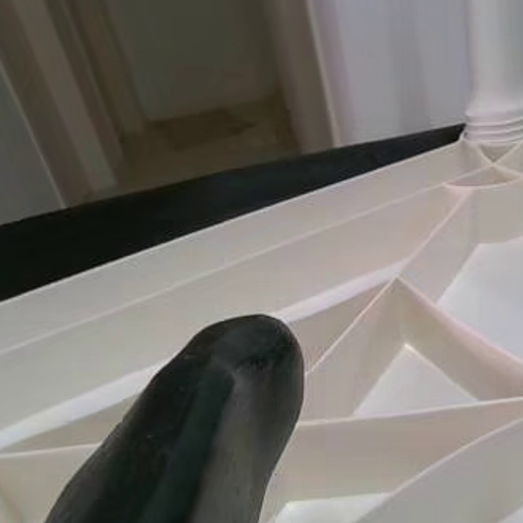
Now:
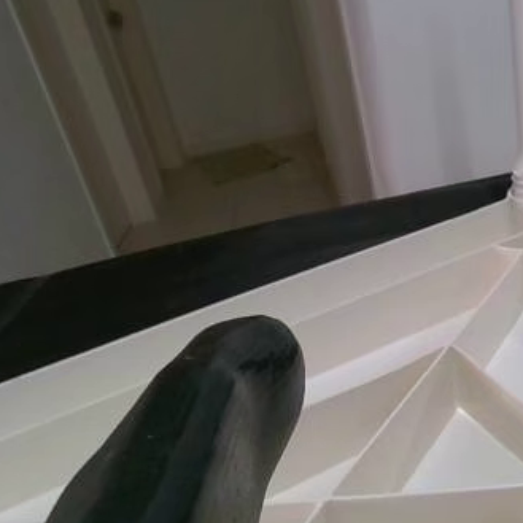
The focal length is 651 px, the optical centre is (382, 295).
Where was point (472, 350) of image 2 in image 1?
[421, 285]
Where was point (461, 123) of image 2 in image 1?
[420, 71]
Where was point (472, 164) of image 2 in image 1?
[432, 114]
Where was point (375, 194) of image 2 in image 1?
[333, 146]
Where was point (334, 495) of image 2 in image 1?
hidden
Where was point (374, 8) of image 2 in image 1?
out of view
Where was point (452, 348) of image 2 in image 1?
[398, 281]
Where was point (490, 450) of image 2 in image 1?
[436, 378]
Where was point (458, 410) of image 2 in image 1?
[405, 341]
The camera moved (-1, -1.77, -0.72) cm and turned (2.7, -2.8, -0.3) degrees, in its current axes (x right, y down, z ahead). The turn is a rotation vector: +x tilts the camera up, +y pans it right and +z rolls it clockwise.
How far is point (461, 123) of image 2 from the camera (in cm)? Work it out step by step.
Match in image 1: (420, 71)
Lens distortion: small
With the camera's turn undone = (420, 71) rotated by (-2.7, 2.8, 0.3) degrees = (452, 104)
Disparity in y = 104 - 123 = -19 px
Pixels from centre = 104 - 295 = -191 px
Depth = (focal length × move down - pixels from centre × move ahead) / disparity = (651 × (-1.77) - (-191) × (-0.72)) / (-19) = (-1152.27 - 137.52) / (-19) = -1289.79 / (-19) = 67.9 cm
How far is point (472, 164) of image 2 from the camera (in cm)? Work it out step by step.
Match in image 1: (432, 114)
Lens distortion: small
With the camera's turn undone = (432, 114) rotated by (-2.7, 2.8, 0.3) degrees = (464, 146)
Disparity in y = 146 - 164 = -18 px
Pixels from centre = 146 - 295 = -149 px
Depth = (focal length × move down - pixels from centre × move ahead) / disparity = (651 × (-1.77) - (-149) × (-0.72)) / (-18) = (-1152.27 - 107.28) / (-18) = -1259.55 / (-18) = 70.0 cm
